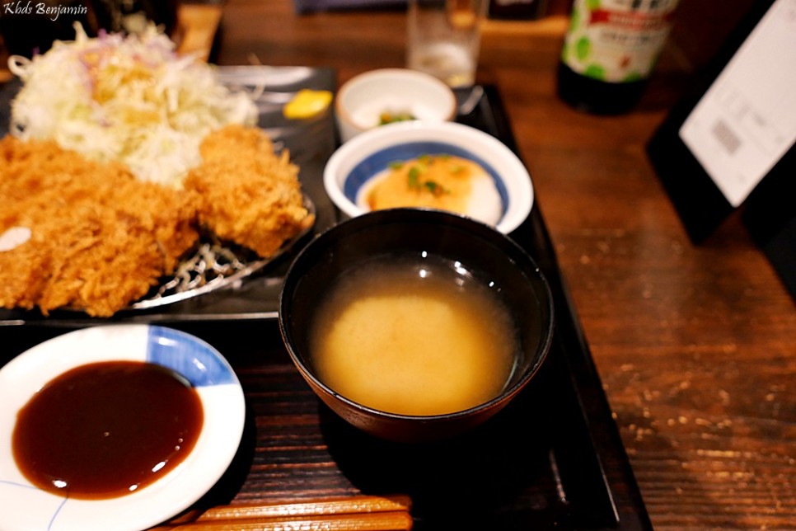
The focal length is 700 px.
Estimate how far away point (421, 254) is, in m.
0.305
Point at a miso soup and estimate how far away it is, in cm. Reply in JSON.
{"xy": [413, 337], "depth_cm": 28.1}
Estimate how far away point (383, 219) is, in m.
0.293
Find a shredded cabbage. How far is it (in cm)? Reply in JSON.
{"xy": [125, 101], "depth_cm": 38.9}
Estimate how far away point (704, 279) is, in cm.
34.9
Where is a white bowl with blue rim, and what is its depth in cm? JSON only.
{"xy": [423, 143], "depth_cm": 37.5}
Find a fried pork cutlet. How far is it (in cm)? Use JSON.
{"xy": [248, 190], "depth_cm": 32.9}
